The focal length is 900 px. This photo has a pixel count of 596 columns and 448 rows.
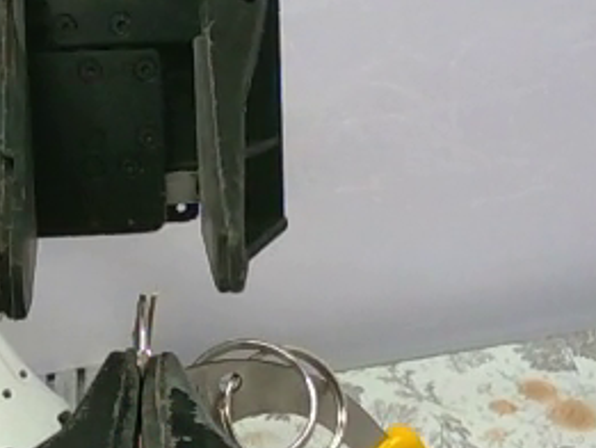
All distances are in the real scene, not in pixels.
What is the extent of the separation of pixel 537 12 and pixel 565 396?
325 mm

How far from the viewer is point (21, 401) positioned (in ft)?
1.71

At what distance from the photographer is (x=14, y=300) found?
164 millimetres

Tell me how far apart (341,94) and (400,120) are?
61 mm

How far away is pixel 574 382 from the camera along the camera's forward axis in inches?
31.55

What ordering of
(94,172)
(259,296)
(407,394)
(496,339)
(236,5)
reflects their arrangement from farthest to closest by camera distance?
(496,339) > (259,296) > (407,394) > (94,172) > (236,5)

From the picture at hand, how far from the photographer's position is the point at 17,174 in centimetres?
17.7

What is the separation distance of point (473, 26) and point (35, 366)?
0.51m

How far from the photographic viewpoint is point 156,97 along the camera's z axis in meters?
0.24

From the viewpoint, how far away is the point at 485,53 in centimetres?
81.3

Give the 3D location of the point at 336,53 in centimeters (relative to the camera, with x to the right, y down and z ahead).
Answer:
(3.0, -14.5, 78.4)

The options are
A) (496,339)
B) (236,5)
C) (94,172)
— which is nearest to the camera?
(236,5)

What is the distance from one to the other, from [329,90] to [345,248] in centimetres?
15.5

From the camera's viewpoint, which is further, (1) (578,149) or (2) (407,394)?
(1) (578,149)

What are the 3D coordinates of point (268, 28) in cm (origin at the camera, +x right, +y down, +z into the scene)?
(-0.8, -5.1, 23.6)

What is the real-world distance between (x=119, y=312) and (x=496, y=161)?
1.235 feet

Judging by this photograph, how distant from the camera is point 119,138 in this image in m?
0.24

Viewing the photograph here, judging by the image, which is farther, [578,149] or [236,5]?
[578,149]

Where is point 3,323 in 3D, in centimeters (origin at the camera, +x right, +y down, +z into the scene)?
(-28.1, 9.5, 82.2)

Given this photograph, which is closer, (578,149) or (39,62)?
(39,62)

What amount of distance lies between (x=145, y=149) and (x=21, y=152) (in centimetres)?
5.9

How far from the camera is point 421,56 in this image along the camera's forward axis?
2.630 ft

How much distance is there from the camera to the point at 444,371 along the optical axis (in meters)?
0.82
